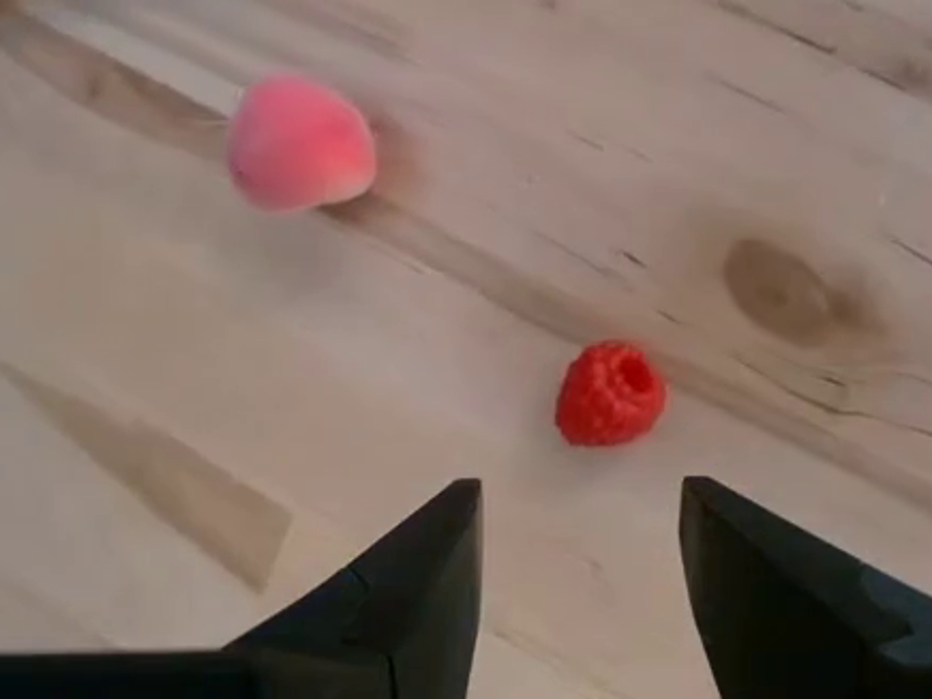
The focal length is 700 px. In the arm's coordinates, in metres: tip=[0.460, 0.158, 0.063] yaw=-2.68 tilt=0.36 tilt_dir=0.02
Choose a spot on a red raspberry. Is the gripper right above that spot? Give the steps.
Red raspberry: at (613, 397)
Going straight down, the gripper lands at: (646, 429)
Error right in the image ≈ -0.006 m
Error up in the image ≈ 0.008 m
Image right, in the arm's axes = (cos(yaw), sin(yaw)) = (cos(-2.68), sin(-2.68)) = (-0.895, -0.445)
Image up, in the arm's axes = (-sin(yaw), cos(yaw)) = (0.445, -0.895)
Move = error right × image right + error up × image up = -0.006 × (-0.895, -0.445) + 0.008 × (0.445, -0.895) = (0.009, -0.004) m
Target = tip + move = (0.460, 0.158) + (0.009, -0.004) = (0.469, 0.154) m
Length of the move = √(0.009² + (-0.004)²) = 0.010 m
Lined up (within 0.02 m)? 0.010 < 0.02, so yes
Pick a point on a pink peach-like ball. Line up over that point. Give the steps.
Pink peach-like ball: at (301, 142)
Going straight down, the gripper lands at: (646, 429)
Error right in the image ≈ -0.077 m
Error up in the image ≈ 0.062 m
Image right, in the arm's axes = (cos(yaw), sin(yaw)) = (cos(-2.68), sin(-2.68)) = (-0.895, -0.445)
Image up, in the arm's axes = (-sin(yaw), cos(yaw)) = (0.445, -0.895)
Move = error right × image right + error up × image up = -0.077 × (-0.895, -0.445) + 0.062 × (0.445, -0.895) = (0.097, -0.021) m
Target = tip + move = (0.460, 0.158) + (0.097, -0.021) = (0.557, 0.137) m
Length of the move = √(0.097² + (-0.021)²) = 0.099 m
Already lined up (within 0.02 m)? 0.099 ≥ 0.02, so no
